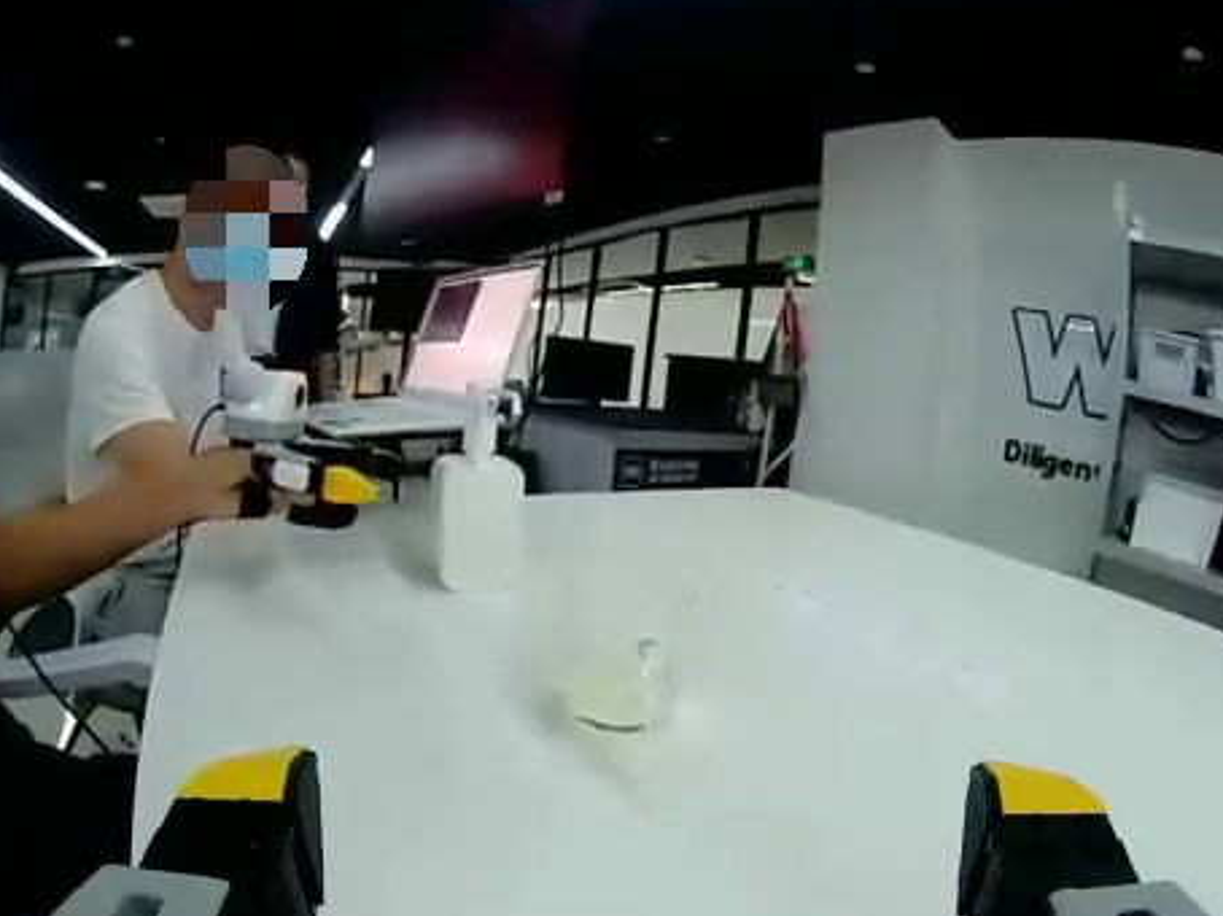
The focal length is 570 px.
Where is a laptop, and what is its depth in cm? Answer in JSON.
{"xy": [472, 321], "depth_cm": 87.1}
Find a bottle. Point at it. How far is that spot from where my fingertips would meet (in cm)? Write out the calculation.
Where the fingertips would meet: at (669, 732), depth ≈ 12.8 cm
Bottle: at (478, 488), depth ≈ 50.6 cm
Forward = object depth − fingertip depth = 50.6 − 12.8 = 37.8 cm
Right of the fingertips ≈ -14.3 cm
Down from the fingertips ≈ -6.7 cm
Straight-line distance = √(forward² + right² + down²) = √(37.8² + (-14.3)² + (-6.7)²) = 41.0 cm
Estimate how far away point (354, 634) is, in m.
0.40
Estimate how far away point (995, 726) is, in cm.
32.6
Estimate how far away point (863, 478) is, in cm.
260.4
